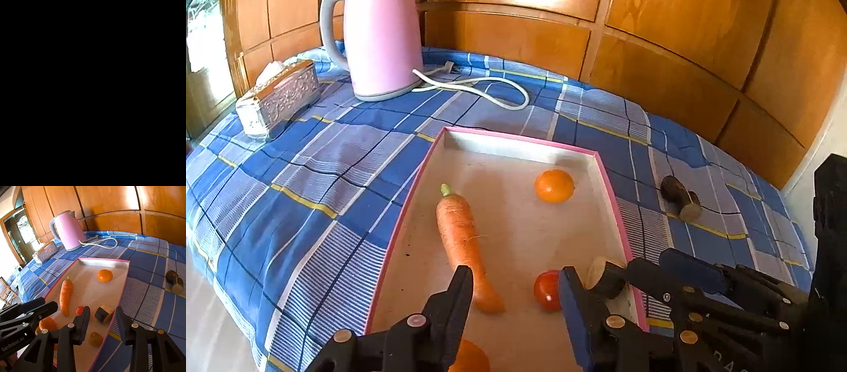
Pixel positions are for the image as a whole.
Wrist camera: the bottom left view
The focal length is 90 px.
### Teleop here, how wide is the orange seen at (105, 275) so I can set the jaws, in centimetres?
About 4.1 centimetres.

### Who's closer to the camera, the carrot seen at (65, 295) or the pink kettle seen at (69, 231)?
The carrot.

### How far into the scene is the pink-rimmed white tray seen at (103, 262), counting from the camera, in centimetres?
About 27.6 centimetres.

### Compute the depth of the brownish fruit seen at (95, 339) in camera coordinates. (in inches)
About 4.9 inches.

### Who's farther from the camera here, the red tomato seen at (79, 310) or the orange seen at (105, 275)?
The orange.

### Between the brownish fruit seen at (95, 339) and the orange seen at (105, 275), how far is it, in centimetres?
About 14.5 centimetres.

